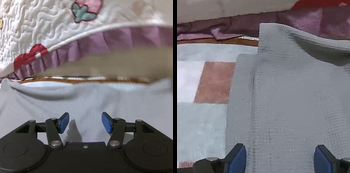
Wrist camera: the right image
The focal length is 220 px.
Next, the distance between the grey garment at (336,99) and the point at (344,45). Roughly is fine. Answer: approx. 7 centimeters
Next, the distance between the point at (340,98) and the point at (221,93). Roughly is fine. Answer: approx. 11 centimeters
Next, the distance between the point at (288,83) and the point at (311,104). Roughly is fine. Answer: approx. 3 centimeters
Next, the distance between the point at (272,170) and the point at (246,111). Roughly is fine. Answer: approx. 6 centimeters
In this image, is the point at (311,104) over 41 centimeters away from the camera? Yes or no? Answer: no
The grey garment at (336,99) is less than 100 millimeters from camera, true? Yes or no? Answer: no
